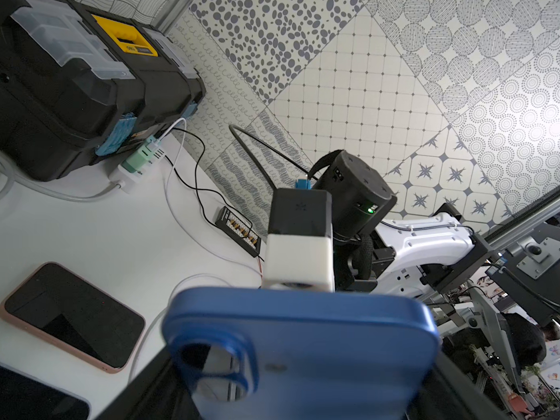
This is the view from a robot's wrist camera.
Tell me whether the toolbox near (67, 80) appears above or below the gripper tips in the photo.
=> above
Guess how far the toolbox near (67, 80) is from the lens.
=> 34.2 centimeters
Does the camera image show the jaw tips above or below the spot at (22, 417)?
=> above
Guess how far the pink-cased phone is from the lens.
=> 28.6 centimeters
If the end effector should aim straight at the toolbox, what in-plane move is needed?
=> 29.4 centimeters to the left, 4.9 centimeters up
